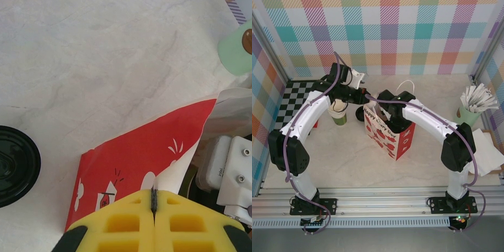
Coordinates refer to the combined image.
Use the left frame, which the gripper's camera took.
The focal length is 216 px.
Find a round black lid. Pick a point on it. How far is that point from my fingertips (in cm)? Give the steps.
Where the fingertips would meet: at (155, 202), depth: about 9.3 cm
Round black lid: at (3, 167), depth: about 25.0 cm
Forward = object depth - fingertip depth = 25.0 - 9.3 = 15.7 cm
Right of the fingertips: about -17.7 cm
Down from the fingertips: about 1.9 cm
Total distance = sqrt(forward^2 + right^2 + down^2) = sqrt(15.7^2 + (-17.7)^2 + 1.9^2) = 23.7 cm
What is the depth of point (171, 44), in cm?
45.7
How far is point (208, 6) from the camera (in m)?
0.554
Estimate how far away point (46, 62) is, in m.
0.321
